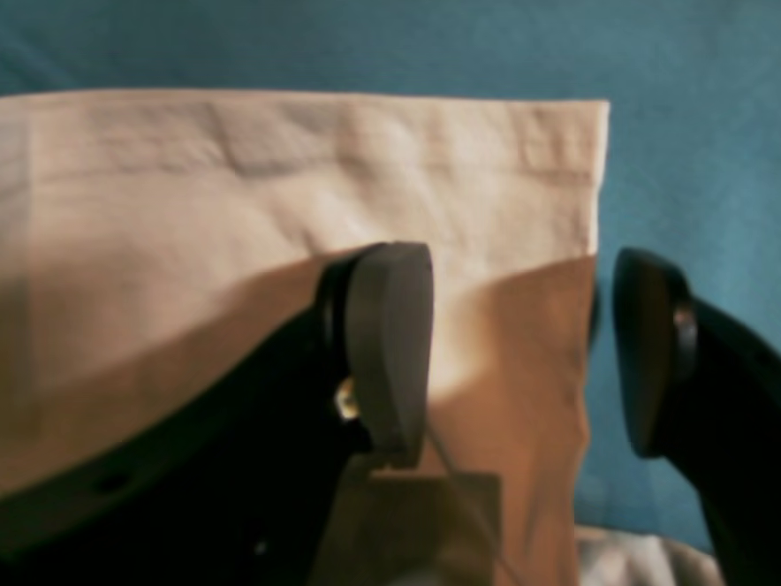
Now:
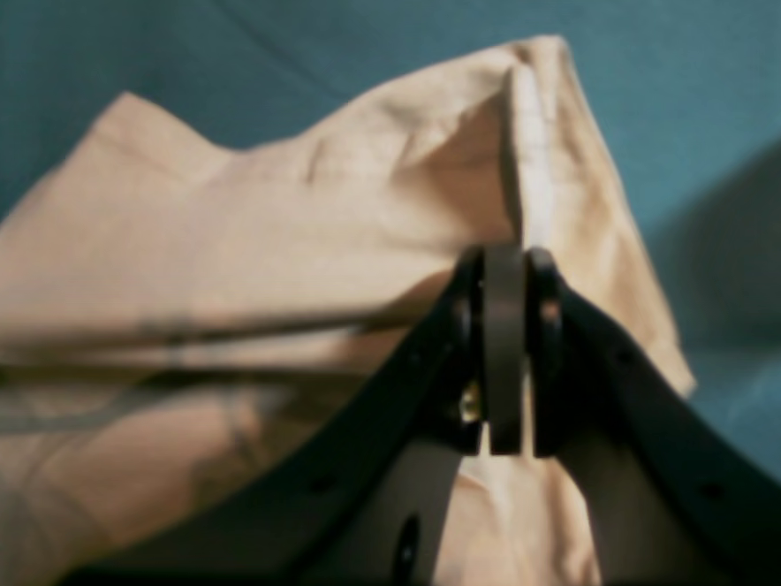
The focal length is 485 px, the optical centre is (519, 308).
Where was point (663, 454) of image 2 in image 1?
on the gripper
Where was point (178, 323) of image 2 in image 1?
out of view
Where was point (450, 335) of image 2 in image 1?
on the gripper
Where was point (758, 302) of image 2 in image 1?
out of view
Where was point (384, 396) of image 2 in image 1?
on the gripper
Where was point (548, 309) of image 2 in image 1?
on the gripper
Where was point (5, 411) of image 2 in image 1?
out of view
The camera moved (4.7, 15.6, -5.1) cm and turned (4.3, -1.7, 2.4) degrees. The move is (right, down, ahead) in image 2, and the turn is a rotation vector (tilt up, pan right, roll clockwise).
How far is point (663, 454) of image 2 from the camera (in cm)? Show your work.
Match in image 1: it moves with the camera, so can't triangulate
Depth by eye: about 6.2 cm
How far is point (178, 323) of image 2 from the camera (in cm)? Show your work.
Match in image 1: out of view, so can't triangulate
Depth by eye: about 14.4 cm
